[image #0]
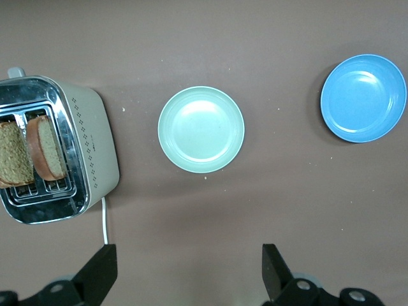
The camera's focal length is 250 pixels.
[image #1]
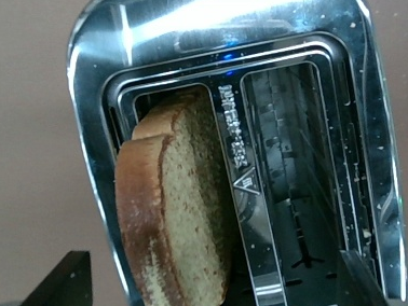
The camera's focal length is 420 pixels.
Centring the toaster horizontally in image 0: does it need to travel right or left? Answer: right
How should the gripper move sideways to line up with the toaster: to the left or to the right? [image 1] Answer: right
